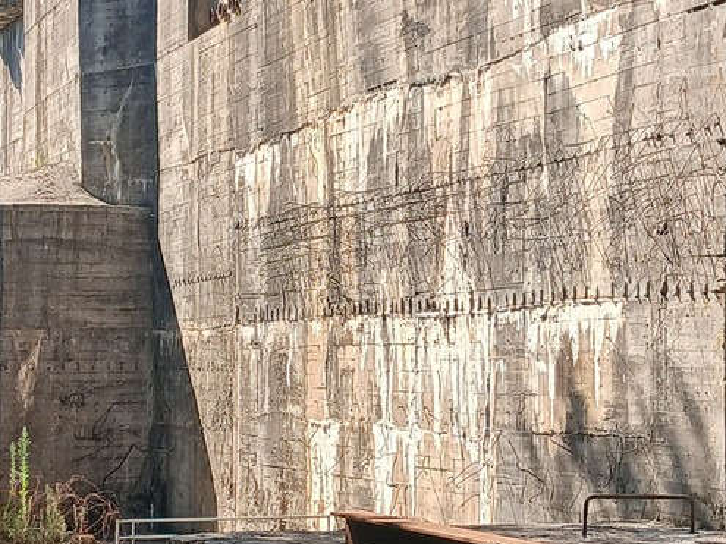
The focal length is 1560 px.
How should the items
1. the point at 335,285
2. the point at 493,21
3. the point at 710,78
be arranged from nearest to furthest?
1. the point at 710,78
2. the point at 493,21
3. the point at 335,285

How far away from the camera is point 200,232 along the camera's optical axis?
22.0m

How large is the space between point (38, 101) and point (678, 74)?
57.4ft

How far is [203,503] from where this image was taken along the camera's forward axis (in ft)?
72.1

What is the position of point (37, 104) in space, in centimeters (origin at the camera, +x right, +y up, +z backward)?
(-578, 296, -2763)

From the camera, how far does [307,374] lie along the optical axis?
18533 millimetres

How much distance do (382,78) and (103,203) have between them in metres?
8.52

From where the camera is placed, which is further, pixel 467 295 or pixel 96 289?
pixel 96 289

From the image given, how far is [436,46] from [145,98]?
9776 mm

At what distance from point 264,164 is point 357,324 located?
3.35m

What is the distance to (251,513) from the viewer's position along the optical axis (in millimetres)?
19872

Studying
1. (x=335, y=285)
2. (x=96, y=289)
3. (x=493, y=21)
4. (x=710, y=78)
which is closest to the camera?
(x=710, y=78)

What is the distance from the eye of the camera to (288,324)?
1910 cm

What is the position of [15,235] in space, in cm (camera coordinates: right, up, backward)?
(-515, 54, -2303)

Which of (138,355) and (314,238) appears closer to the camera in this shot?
(314,238)

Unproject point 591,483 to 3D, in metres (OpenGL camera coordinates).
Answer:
(1.90, -1.76, -13.05)

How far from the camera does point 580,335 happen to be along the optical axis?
13.3 meters

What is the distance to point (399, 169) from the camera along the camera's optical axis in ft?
53.6

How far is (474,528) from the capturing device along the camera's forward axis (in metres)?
10.7

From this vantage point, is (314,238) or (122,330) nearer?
(314,238)

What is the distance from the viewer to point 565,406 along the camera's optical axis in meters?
13.4

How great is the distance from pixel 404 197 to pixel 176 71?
25.3 ft

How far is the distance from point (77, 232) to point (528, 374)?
36.7 feet
